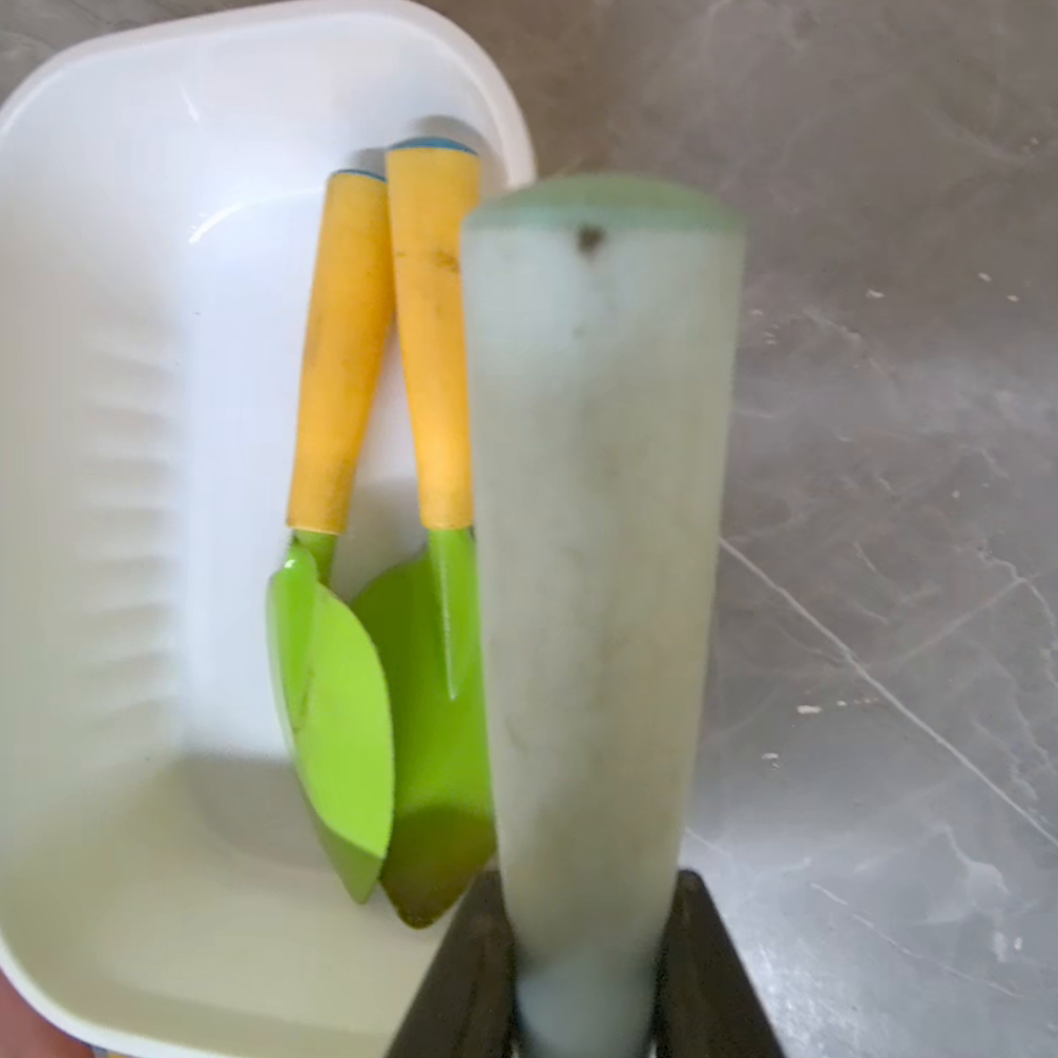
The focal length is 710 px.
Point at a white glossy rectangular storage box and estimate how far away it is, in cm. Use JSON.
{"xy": [169, 918], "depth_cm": 22.0}
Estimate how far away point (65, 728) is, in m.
0.212
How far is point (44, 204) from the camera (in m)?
0.202
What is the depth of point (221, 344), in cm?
24.9
